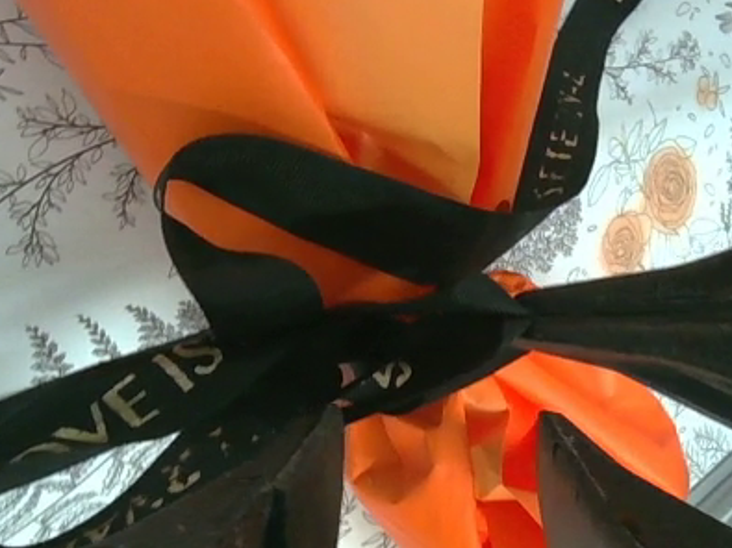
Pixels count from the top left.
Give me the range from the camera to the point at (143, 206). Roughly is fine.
21 centimetres
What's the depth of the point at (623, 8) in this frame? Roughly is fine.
30 centimetres
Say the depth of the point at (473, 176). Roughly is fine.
18 centimetres
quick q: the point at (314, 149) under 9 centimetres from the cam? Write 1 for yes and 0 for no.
0
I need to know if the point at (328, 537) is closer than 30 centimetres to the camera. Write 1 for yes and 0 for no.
1
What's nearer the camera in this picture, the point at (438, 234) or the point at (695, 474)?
the point at (438, 234)
